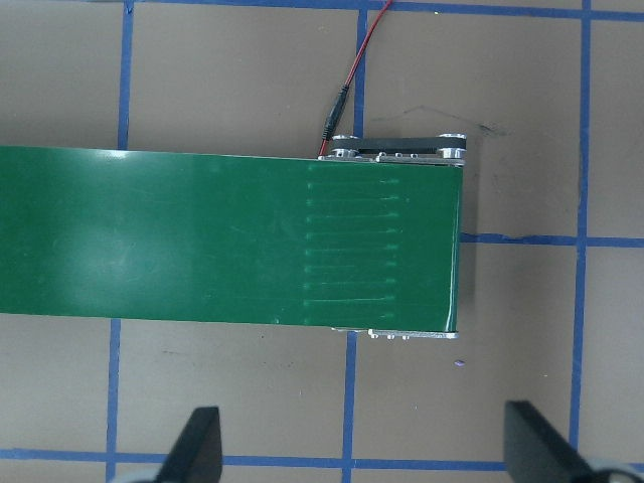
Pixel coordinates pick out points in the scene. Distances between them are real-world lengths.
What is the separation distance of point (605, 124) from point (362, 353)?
34.9 cm

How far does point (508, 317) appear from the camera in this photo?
1.592ft

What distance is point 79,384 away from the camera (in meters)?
0.477

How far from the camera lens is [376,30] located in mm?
480

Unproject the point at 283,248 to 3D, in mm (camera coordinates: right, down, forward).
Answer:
(-38, 6, 412)

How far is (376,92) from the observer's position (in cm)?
48.0

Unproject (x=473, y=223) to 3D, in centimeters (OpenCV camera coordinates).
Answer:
(15.3, -1.8, 48.4)

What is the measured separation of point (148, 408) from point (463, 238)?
369 mm

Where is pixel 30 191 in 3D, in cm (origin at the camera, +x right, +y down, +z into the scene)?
(-25.9, -4.3, 40.8)

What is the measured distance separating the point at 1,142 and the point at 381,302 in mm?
416

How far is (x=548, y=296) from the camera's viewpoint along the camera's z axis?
19.13 inches

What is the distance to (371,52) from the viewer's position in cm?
48.0

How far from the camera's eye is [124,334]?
1.567 feet

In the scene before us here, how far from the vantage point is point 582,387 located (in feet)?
1.599

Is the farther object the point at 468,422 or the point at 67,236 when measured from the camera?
the point at 468,422

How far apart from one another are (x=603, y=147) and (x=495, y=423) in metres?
0.310

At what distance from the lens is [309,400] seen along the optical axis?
0.482m

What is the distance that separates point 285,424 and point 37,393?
0.841ft

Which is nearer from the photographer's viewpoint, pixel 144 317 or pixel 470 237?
pixel 144 317

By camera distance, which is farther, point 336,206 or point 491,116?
point 491,116

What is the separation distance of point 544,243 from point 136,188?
15.96 inches
